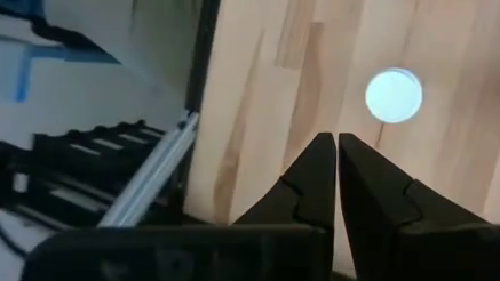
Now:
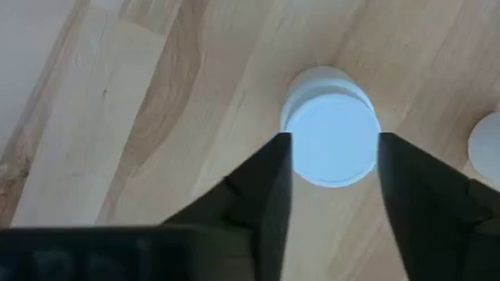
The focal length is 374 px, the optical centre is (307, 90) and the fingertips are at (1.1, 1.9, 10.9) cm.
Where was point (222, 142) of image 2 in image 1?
[341, 127]
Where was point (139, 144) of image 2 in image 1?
[294, 135]
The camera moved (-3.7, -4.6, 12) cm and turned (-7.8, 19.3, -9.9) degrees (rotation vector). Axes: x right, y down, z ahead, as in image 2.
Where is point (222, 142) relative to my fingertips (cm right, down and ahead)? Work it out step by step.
Same point in image 1: (341, 127)
Lens distortion: small
With the camera's turn undone = (341, 127) rotated by (7.8, -19.3, 9.9) degrees = (211, 70)
Parallax in y = 70 - 142 = -72 px
Pixels from centre = 70 - 90 = -20 px
Depth = (focal length × move down - pixels from centre × move ahead) / parallax = (374 × (-4.6) - (-20) × 12) / (-72) = (-1720.4 - (-240)) / (-72) = -1480.4 / (-72) = 20.6 cm
Right of the camera = (x - centre x) × depth / focal length = (222 - 307) × 20.6 / 374 = -4.7 cm
Down from the camera = (y - centre y) × depth / focal length = (142 - 90) × 20.6 / 374 = 2.9 cm
Offset = (right, down, depth) - fingertips = (-4.7, 2.9, 20.6) - (1.1, 1.9, 10.9) = (-5.8, 1.0, 9.7) cm
Between the fingers? no
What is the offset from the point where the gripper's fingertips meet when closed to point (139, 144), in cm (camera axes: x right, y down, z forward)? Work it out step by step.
Same point in image 1: (294, 135)
Lens distortion: small
With the camera's turn undone = (294, 135) rotated by (7.8, -19.3, 9.9) degrees = (158, 70)
Parallax in y = 70 - 144 = -74 px
Pixels from centre = 70 - 90 = -20 px
Depth = (focal length × move down - pixels from centre × move ahead) / parallax = (374 × (-4.6) - (-20) × 12) / (-74) = (-1720.4 - (-240)) / (-74) = -1480.4 / (-74) = 20.0 cm
Right of the camera = (x - centre x) × depth / focal length = (139 - 307) × 20.0 / 374 = -9.0 cm
Down from the camera = (y - centre y) × depth / focal length = (144 - 90) × 20.0 / 374 = 2.9 cm
Offset = (right, down, depth) - fingertips = (-9.0, 2.9, 20.0) - (1.1, 1.9, 10.9) = (-10.1, 1.0, 9.1) cm
Between the fingers? no
